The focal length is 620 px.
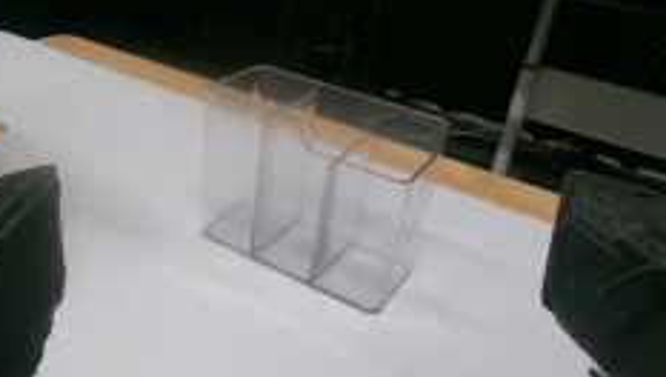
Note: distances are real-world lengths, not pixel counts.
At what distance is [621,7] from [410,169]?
1696mm

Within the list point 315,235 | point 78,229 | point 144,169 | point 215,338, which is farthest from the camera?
point 144,169

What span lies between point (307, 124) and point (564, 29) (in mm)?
1726

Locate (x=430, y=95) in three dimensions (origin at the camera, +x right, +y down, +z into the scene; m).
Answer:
(0.344, -0.340, 2.333)

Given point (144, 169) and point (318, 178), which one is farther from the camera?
point (144, 169)

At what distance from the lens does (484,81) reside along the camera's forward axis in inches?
88.14

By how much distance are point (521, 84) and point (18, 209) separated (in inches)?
68.43

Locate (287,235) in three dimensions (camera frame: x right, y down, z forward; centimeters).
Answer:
(-2.8, 2.7, 36.4)

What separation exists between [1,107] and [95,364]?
0.331 meters

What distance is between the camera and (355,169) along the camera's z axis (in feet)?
1.062

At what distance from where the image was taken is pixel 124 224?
396 mm

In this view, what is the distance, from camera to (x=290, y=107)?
0.360 m

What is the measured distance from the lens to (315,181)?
13.28 inches

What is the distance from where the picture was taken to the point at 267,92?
388 mm

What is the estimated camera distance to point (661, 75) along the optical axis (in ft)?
6.130

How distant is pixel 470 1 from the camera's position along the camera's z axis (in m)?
2.122

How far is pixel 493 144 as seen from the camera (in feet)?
7.233

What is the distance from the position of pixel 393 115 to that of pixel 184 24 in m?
1.400

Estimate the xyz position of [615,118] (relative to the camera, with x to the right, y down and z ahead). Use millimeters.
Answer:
(695, -176, 1659)

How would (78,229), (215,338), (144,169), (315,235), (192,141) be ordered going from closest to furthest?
(215,338) → (315,235) → (78,229) → (144,169) → (192,141)

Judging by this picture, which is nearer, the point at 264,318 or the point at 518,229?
the point at 264,318

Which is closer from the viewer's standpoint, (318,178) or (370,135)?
(318,178)

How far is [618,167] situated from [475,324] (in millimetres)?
1940
